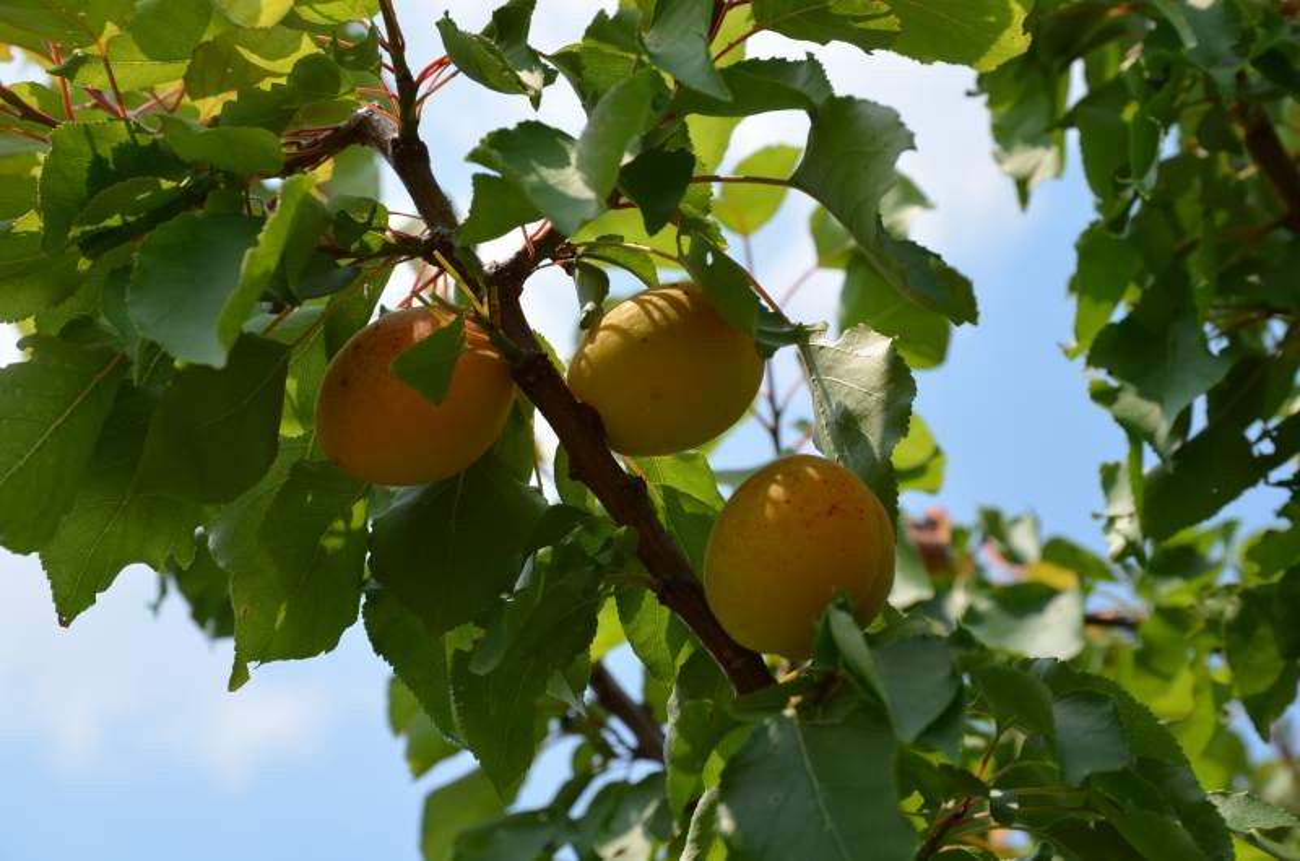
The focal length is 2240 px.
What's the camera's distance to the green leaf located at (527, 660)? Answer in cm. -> Around 51.2 cm.
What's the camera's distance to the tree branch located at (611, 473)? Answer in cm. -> Around 49.5 cm.
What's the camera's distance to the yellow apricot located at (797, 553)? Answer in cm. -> Around 46.4 cm.
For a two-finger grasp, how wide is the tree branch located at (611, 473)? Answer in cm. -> It measures about 0.8 cm.
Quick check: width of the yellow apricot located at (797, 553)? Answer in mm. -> The yellow apricot located at (797, 553): about 42 mm.
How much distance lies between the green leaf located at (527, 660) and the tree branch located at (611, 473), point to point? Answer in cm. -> It comes to 5.0 cm.
